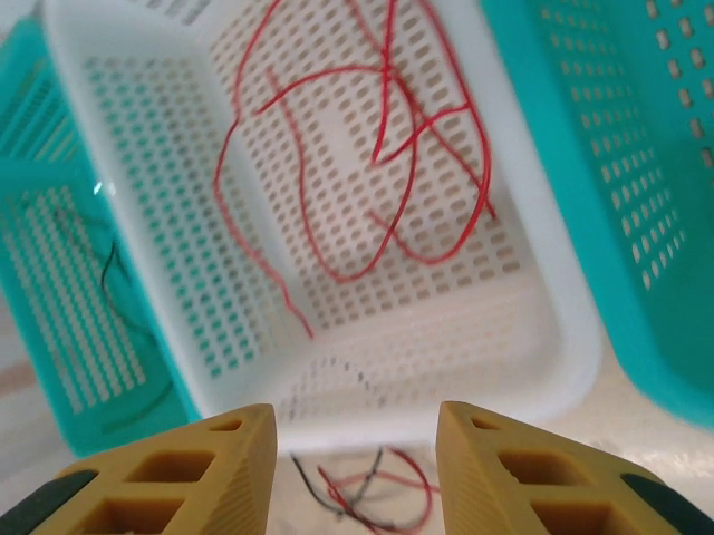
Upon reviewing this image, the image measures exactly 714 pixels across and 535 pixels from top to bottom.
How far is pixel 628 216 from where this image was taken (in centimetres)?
16.4

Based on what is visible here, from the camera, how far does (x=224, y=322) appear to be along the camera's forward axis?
1.078ft

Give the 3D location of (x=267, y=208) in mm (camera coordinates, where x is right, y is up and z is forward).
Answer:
(-72, 46, 364)

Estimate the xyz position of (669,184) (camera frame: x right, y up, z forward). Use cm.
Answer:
(15.2, 3.9, 21.0)

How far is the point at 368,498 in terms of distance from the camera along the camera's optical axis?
388mm

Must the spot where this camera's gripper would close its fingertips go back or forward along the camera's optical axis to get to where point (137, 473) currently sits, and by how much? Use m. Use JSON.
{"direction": "back", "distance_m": 0.027}

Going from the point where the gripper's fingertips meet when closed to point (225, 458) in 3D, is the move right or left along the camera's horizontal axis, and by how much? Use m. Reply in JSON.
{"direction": "left", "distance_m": 0.021}

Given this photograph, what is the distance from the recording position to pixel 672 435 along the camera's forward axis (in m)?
0.247

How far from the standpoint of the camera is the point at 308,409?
27.4 centimetres

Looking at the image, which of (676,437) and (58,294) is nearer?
(676,437)

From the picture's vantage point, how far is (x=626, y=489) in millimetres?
60

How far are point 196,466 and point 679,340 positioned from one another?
0.168m

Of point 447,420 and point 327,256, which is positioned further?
point 327,256

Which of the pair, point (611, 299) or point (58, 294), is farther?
point (58, 294)

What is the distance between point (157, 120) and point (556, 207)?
299 mm

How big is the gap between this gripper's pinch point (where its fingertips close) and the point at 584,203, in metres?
0.111

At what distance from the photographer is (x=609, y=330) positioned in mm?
155

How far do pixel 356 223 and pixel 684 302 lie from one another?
0.660ft

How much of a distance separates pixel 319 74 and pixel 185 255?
163 mm

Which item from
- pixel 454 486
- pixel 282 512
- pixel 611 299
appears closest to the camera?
pixel 454 486

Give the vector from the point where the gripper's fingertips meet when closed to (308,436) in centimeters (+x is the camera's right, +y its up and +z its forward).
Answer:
(-2.7, -6.6, 16.0)

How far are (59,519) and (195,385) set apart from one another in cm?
26.8

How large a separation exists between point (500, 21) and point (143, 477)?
0.167 metres

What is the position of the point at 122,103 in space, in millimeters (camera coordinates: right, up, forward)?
(-171, 119, 322)

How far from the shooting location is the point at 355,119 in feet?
0.991

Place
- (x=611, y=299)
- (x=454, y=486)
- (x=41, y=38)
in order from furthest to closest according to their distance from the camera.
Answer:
1. (x=41, y=38)
2. (x=611, y=299)
3. (x=454, y=486)

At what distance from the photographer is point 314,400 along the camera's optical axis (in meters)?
0.283
